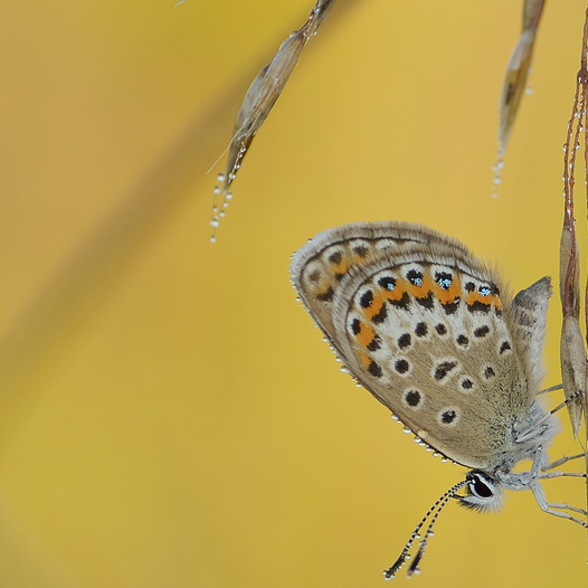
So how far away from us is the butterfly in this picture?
4.9 centimeters
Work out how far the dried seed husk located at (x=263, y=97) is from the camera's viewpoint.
4.3 centimeters
